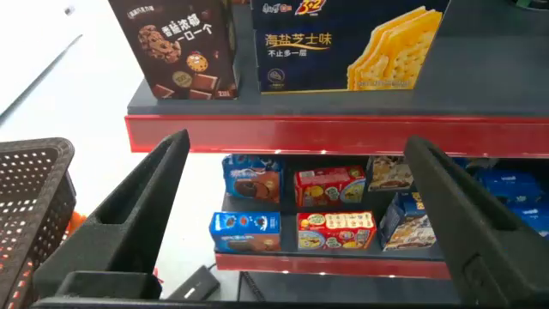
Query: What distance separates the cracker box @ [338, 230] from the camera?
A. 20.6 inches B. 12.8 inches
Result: A. 20.6 inches
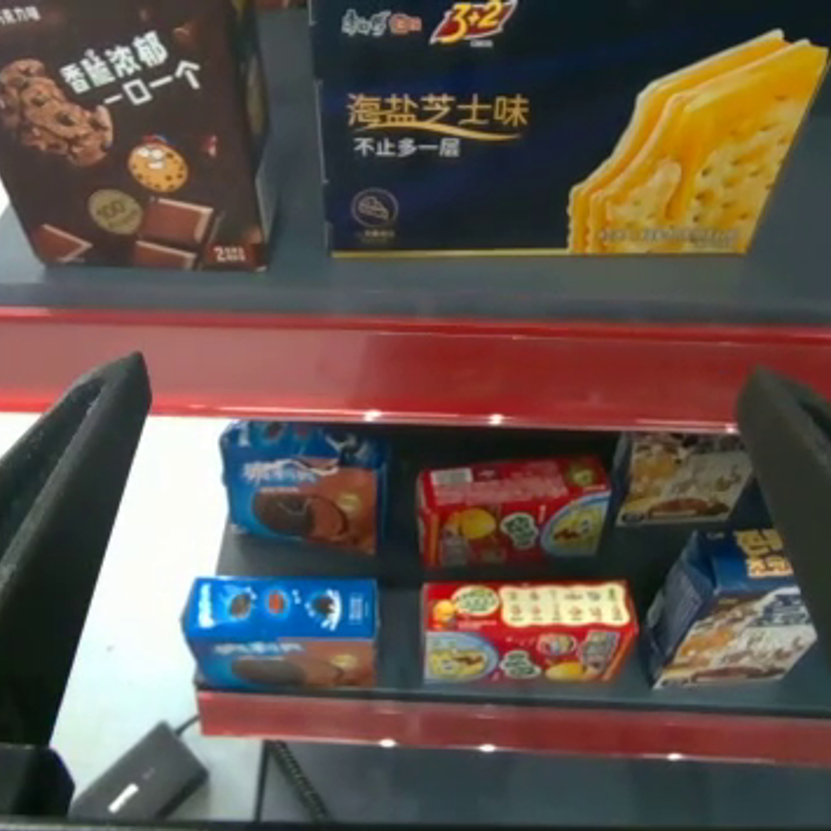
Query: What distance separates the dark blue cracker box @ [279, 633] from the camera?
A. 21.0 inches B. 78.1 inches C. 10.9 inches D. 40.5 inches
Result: A. 21.0 inches
